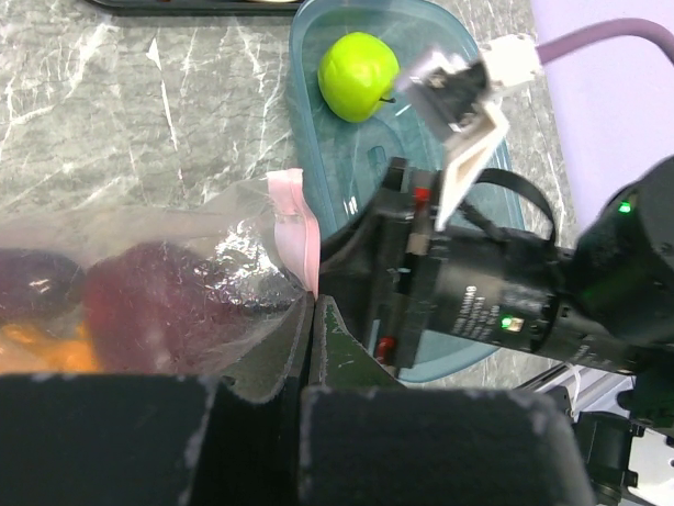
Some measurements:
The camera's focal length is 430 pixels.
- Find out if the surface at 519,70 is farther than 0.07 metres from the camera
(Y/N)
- Y
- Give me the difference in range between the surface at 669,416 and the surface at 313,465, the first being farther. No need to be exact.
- 0.16 metres
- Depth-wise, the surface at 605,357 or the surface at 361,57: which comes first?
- the surface at 605,357
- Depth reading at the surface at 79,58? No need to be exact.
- 0.33 metres
